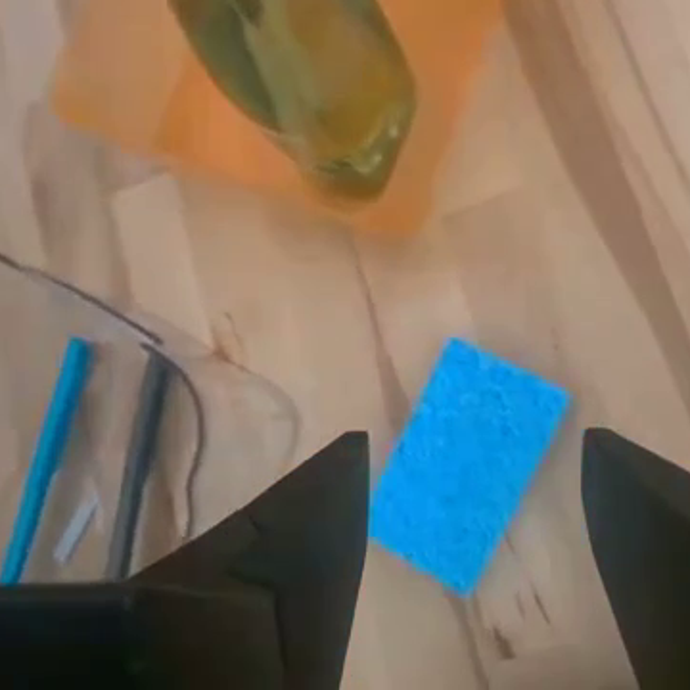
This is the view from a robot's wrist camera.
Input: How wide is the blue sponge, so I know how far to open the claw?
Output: Probably around 0.064 metres.
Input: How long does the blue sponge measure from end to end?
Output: around 0.105 metres
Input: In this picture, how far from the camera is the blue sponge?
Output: Close to 0.288 metres.
